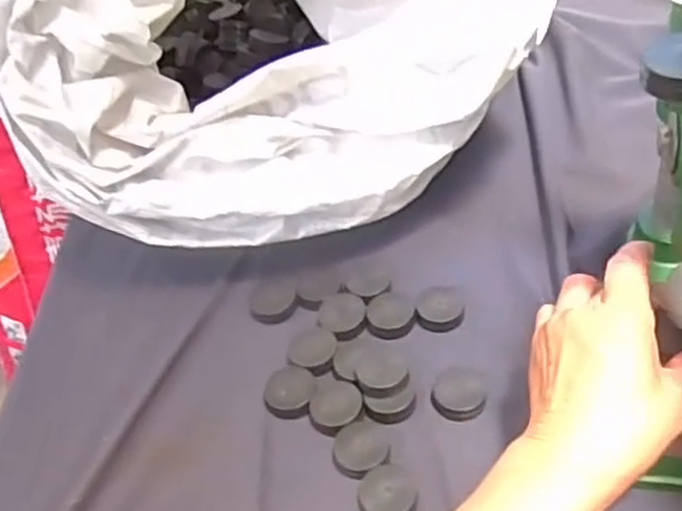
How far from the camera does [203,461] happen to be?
18.48 inches

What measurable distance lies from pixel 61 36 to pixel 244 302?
214mm

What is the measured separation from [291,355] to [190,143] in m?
0.158

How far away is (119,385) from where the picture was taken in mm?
521

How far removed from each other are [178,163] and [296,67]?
0.103 metres

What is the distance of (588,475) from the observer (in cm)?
33.5

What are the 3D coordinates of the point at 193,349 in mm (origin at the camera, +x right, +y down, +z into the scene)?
(-102, 66, 537)

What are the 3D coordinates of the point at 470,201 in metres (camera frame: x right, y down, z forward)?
(0.102, -0.042, 0.582)

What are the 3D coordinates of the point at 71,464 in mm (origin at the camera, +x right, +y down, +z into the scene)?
(-166, 130, 479)

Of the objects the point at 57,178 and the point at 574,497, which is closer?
the point at 574,497

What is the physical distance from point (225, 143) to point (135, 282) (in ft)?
0.492

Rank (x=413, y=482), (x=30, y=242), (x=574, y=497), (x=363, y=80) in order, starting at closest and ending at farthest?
(x=574, y=497) < (x=413, y=482) < (x=363, y=80) < (x=30, y=242)

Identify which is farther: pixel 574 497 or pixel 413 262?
pixel 413 262

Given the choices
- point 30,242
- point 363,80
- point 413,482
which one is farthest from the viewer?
point 30,242

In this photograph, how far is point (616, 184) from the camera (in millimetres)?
584

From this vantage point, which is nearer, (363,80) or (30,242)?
(363,80)

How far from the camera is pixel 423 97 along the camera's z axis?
0.517m

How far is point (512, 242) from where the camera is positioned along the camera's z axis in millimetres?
551

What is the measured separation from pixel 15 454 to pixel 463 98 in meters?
0.371

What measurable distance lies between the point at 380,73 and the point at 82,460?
0.319 metres

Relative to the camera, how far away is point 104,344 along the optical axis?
55.3 cm

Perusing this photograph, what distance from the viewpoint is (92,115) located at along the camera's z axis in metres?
0.501

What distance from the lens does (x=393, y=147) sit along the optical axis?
52.4 centimetres
